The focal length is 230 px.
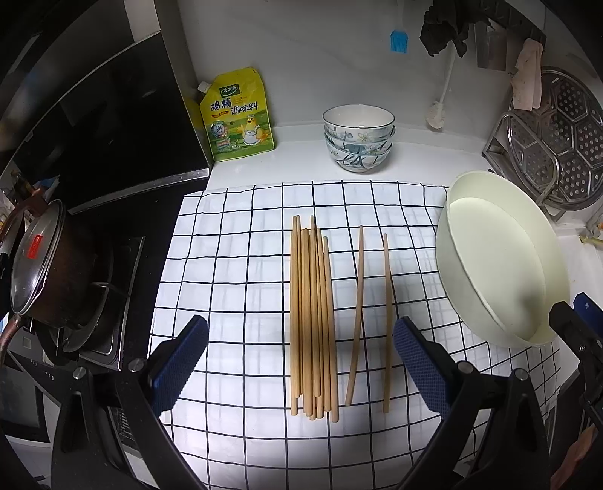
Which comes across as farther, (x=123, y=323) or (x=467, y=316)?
(x=123, y=323)

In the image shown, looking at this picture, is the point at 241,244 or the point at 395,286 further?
the point at 241,244

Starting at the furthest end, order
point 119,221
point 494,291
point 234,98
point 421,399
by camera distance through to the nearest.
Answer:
point 119,221, point 234,98, point 494,291, point 421,399

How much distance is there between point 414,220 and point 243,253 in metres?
0.264

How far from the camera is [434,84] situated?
313 millimetres

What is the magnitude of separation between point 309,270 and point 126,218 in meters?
0.392

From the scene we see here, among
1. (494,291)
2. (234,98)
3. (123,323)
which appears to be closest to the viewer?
(494,291)

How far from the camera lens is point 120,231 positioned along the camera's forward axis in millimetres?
358

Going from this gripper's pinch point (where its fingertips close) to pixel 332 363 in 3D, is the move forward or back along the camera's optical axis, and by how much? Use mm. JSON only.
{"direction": "forward", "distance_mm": 108}

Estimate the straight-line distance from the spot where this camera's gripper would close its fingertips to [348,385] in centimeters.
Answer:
15.7

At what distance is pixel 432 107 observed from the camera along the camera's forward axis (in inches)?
14.11

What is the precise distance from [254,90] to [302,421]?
0.505 meters

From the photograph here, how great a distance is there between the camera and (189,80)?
0.277 m

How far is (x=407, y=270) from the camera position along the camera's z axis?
29.2 centimetres

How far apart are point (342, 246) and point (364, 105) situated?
0.266 m

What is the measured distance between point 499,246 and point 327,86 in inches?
16.24

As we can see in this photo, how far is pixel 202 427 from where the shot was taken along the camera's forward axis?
19.7 centimetres

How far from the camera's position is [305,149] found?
42.9 cm

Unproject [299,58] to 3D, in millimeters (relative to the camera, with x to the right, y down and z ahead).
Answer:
(-2, -337, 297)

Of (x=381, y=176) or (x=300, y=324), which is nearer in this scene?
(x=300, y=324)

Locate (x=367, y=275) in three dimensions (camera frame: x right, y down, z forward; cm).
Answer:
(8.7, 3.0, 29.1)

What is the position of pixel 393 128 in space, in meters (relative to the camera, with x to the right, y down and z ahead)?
(0.148, -0.197, 0.309)

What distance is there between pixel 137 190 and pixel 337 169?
1.417ft

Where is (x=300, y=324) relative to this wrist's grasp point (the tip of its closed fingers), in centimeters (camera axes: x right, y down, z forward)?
(0.0, 5.0, 13.5)

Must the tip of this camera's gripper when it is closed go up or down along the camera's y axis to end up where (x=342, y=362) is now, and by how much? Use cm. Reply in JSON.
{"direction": "down", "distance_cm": 9.1}

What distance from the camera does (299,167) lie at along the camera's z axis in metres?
0.403

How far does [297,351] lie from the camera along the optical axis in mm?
248
